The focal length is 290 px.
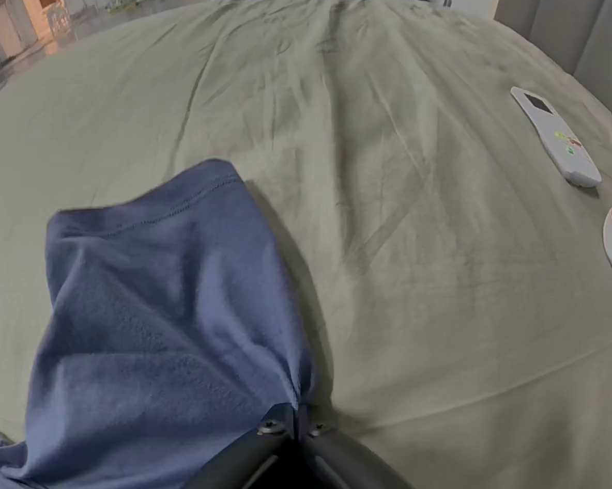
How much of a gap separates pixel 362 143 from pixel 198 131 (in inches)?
4.40

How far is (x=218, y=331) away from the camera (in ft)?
0.394

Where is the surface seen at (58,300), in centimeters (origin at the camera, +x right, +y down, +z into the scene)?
(-12.7, 2.4, 11.4)

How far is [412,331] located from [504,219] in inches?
3.91

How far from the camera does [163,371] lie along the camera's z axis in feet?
0.354

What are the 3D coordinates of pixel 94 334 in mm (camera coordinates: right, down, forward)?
(-104, 41, 115)

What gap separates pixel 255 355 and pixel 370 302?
0.179 feet

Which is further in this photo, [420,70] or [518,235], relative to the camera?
[420,70]

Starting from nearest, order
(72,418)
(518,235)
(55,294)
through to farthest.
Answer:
(72,418), (55,294), (518,235)

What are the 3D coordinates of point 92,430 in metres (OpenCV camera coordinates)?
(-0.093, 0.077, 0.086)

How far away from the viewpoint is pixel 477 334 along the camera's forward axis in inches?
4.63

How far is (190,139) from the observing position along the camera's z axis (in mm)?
186

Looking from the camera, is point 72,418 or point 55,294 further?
point 55,294

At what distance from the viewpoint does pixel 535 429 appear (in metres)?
0.091

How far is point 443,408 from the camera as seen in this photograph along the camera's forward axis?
101 millimetres

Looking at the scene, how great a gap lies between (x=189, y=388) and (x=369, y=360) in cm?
7.6

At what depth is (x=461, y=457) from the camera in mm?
89

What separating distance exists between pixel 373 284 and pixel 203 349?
0.081 metres

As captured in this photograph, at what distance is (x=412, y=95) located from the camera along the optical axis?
0.726ft

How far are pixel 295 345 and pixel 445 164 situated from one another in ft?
0.487

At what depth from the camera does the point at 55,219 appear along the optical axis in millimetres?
145

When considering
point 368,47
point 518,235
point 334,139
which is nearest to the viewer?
point 518,235
